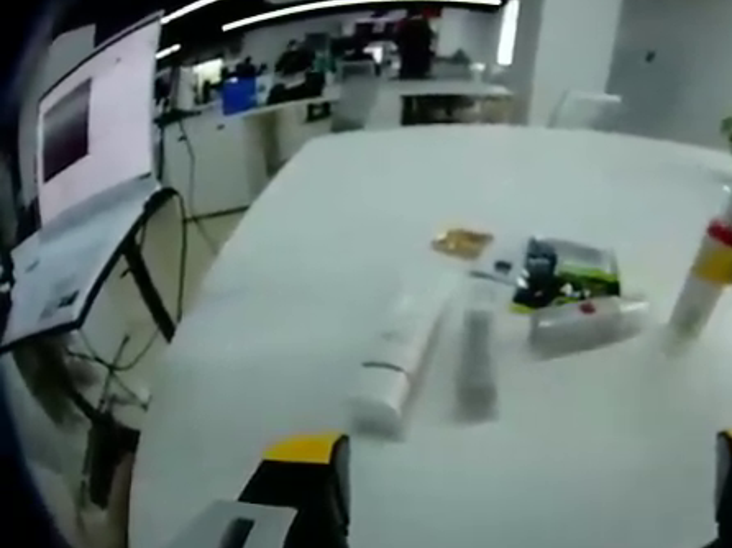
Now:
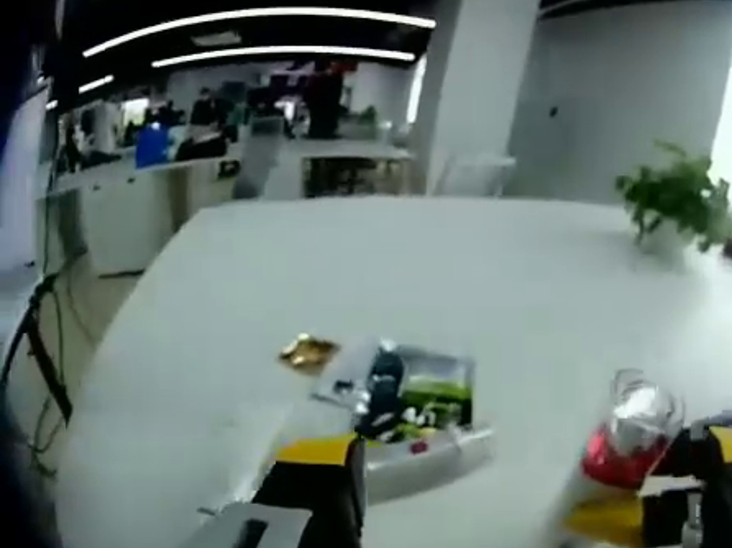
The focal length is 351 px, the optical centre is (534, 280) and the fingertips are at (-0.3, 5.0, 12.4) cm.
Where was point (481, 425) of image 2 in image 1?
[634, 299]
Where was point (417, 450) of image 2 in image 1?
[587, 310]
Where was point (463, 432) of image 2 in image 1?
[622, 302]
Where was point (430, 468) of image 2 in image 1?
[596, 329]
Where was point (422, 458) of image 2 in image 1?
[590, 319]
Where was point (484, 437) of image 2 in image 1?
[638, 309]
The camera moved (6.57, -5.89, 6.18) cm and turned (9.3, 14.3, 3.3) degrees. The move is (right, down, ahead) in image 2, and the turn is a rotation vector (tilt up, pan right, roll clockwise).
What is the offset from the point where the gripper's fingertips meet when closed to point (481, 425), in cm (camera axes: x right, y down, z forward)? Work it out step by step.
Same point in image 1: (634, 299)
Lens distortion: too large to triangulate
Estimated depth: about 30.0 cm
Right of the camera: about -4.8 cm
Down from the camera: about 13.3 cm
From the fingertips = (right, down, depth) - fingertips = (-4.8, 13.3, 30.0) - (-0.3, 5.0, 12.4) = (-4.5, 8.3, 17.6) cm
Would closing now pinch that exact spot? no
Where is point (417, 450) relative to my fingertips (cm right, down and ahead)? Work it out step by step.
Same point in image 1: (587, 310)
Lens distortion: too large to triangulate
Estimated depth: about 24.8 cm
Right of the camera: about -9.4 cm
Down from the camera: about 13.7 cm
From the fingertips = (right, down, depth) - fingertips = (-9.4, 13.7, 24.8) - (-0.3, 5.0, 12.4) = (-9.1, 8.7, 12.4) cm
Would closing now pinch that exact spot? no
